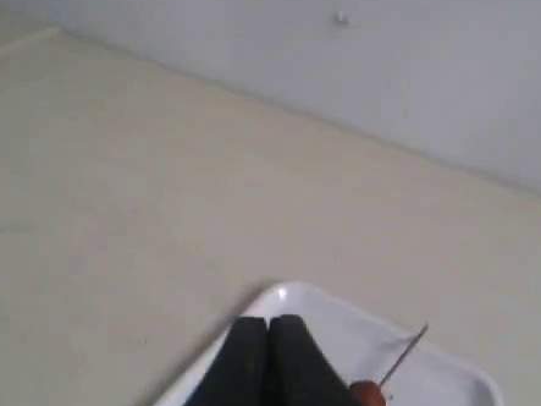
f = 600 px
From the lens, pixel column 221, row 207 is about 59.2 cm away.
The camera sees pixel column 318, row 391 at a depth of 8.8 cm.
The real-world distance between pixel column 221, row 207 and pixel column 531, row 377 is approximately 30.5 cm.
